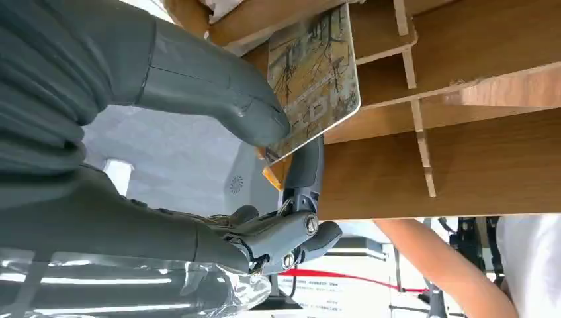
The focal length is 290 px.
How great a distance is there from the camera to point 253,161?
4.567ft

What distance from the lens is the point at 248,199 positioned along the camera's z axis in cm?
132.2

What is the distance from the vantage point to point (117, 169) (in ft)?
9.142
